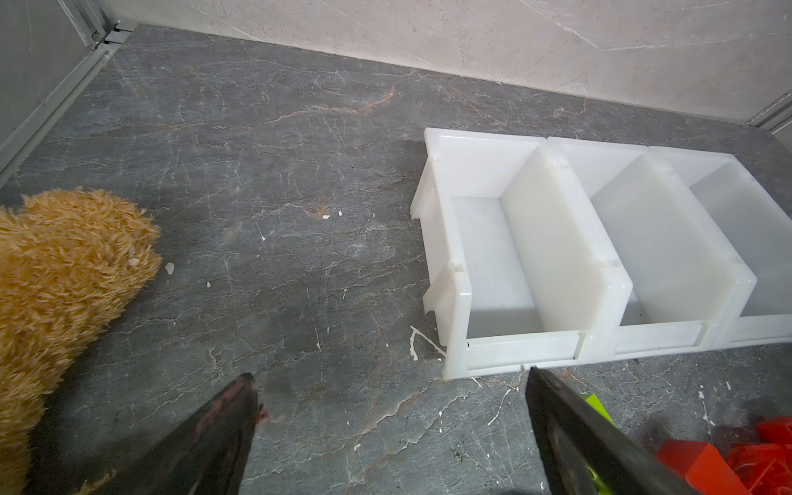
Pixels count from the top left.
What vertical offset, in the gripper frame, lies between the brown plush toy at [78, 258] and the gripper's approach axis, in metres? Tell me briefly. I'd say 0.015 m up.
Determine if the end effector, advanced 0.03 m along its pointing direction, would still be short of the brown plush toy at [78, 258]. yes
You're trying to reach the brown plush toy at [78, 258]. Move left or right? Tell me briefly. Pretty sure it's left.
